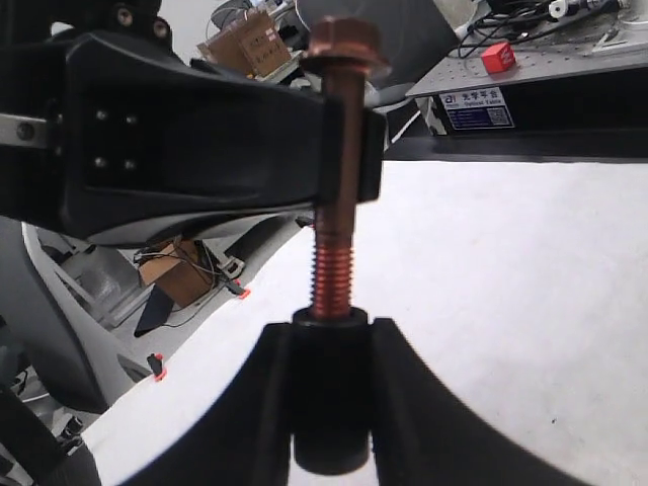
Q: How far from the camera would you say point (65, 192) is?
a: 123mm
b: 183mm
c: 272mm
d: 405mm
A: a
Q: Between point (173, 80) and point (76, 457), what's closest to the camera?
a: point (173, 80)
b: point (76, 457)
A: a
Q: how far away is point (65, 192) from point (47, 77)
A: 30mm
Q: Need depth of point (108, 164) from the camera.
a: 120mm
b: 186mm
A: a
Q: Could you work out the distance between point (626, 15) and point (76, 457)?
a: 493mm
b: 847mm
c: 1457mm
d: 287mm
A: b
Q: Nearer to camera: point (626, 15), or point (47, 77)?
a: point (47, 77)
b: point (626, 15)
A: a
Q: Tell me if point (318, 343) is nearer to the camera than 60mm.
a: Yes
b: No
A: b
